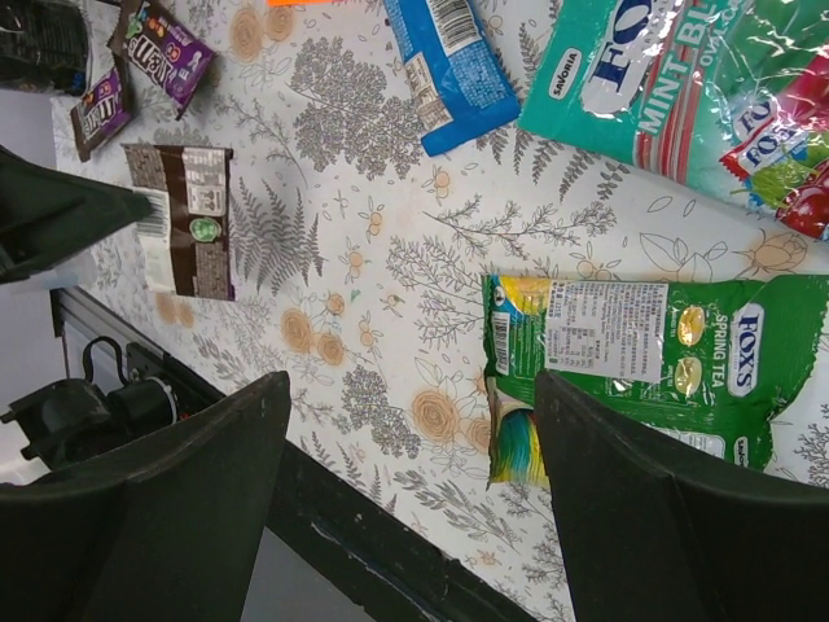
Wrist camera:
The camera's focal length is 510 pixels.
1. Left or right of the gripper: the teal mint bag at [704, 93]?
Right.
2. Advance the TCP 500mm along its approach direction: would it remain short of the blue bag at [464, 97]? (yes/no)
No.
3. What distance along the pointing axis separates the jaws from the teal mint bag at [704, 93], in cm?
12.6cm.
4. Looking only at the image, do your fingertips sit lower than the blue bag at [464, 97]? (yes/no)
Yes.
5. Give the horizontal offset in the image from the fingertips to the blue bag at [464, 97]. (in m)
0.028m to the right.
